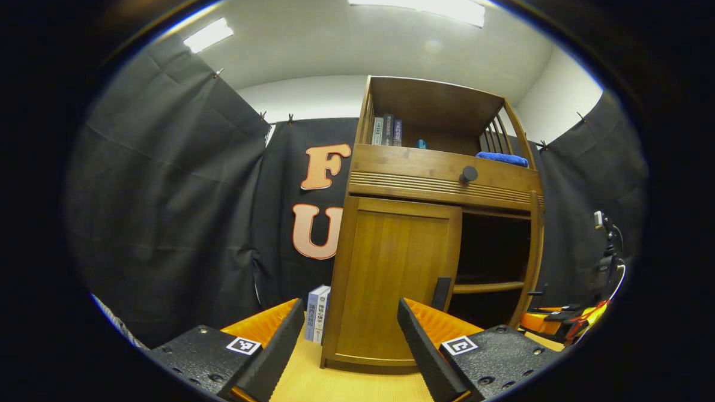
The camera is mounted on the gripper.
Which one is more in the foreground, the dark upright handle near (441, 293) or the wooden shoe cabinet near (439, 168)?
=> The dark upright handle.
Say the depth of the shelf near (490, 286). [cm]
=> Roughly 34.6 centimeters.
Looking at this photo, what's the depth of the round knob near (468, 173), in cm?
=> Roughly 35.5 centimeters.
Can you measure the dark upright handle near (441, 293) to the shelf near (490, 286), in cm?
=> Roughly 15.4 centimeters.
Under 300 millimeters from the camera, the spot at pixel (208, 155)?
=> No.
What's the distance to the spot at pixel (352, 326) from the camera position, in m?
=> Roughly 0.349 meters.
